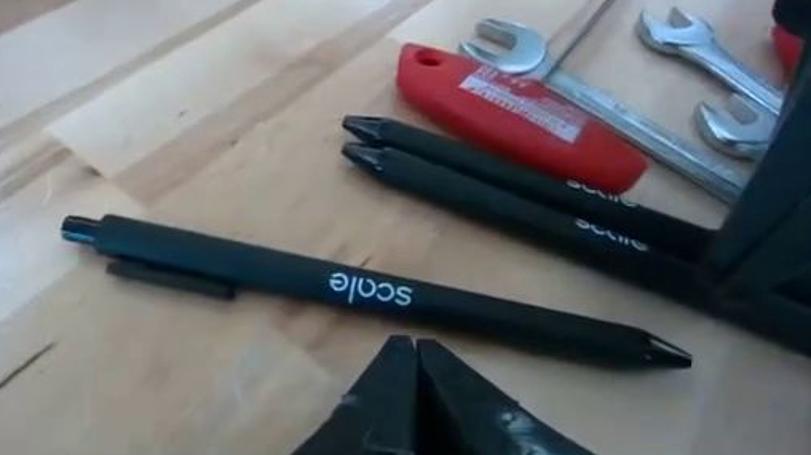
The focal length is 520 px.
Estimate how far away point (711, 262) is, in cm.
9.8
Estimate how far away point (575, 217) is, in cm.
13.3
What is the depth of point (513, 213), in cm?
13.5
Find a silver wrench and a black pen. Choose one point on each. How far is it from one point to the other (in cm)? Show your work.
Silver wrench: at (701, 168), depth: about 14.9 cm
Black pen: at (187, 261), depth: about 12.1 cm
Offset across the image: about 14.2 cm
Depth offset = 14.9 - 12.1 = 2.8 cm
Distance = sqrt(offset across the image^2 + depth offset^2) = sqrt(14.2^2 + 2.8^2) = 14.5 cm
